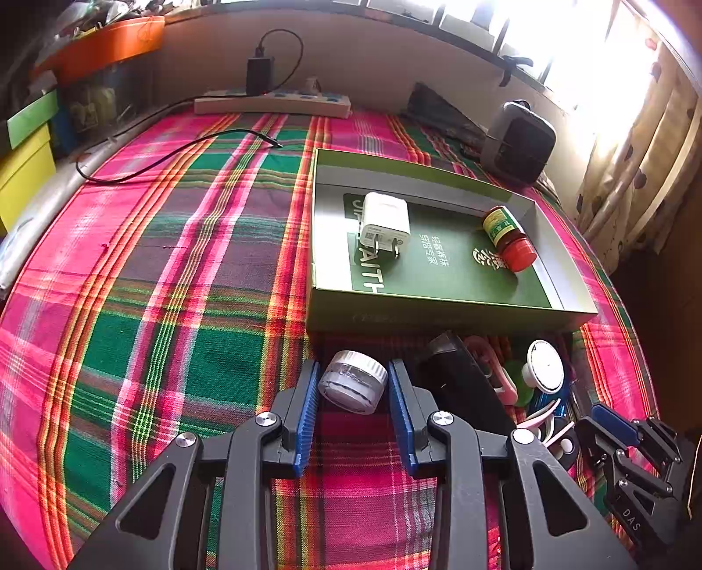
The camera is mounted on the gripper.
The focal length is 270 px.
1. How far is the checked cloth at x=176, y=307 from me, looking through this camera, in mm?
129 mm
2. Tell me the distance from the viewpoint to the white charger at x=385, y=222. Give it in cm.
17.3 cm
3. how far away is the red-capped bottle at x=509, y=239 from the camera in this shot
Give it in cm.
19.4 cm
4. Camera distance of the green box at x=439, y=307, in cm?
12.5 cm
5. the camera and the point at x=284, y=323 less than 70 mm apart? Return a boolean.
false
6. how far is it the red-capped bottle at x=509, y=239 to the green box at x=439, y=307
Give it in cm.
12.5 cm
